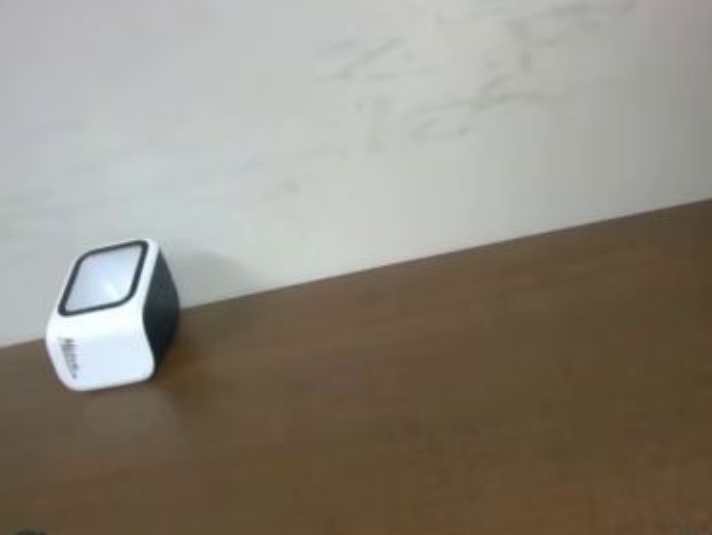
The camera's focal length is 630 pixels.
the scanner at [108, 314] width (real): 12.0 cm.
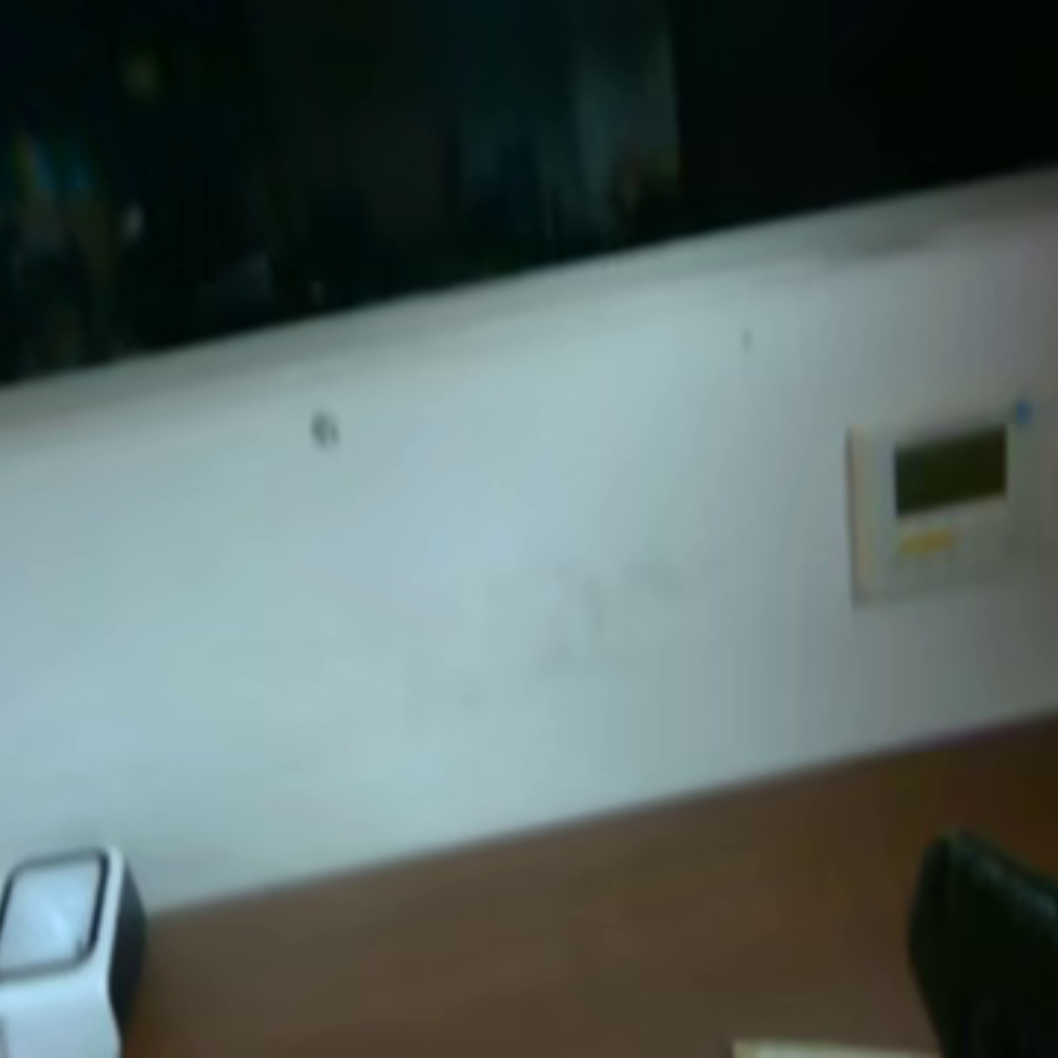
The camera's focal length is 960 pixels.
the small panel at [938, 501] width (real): 12.2 cm.
